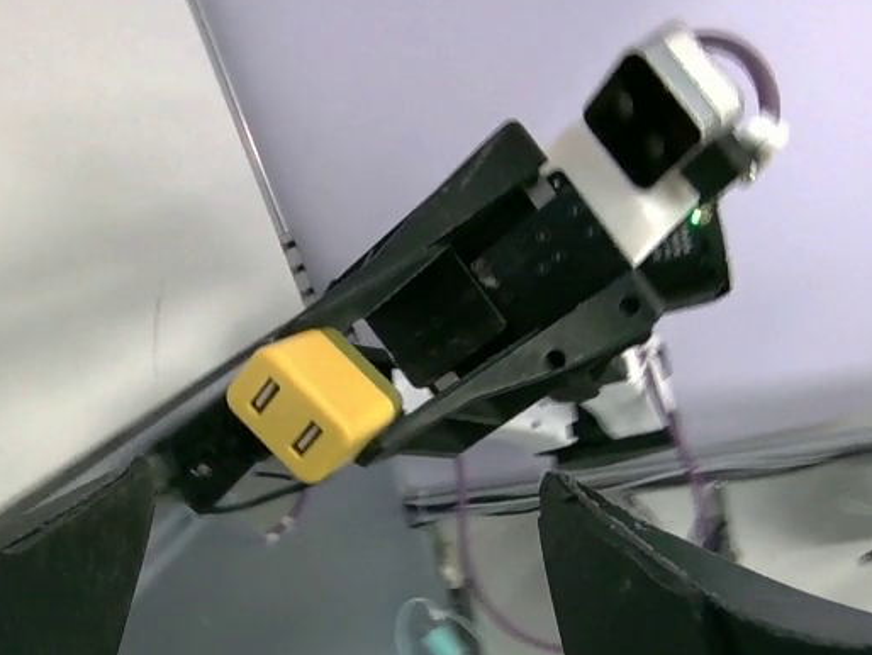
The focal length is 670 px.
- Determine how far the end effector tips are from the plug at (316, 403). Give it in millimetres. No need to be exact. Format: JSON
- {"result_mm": 48}
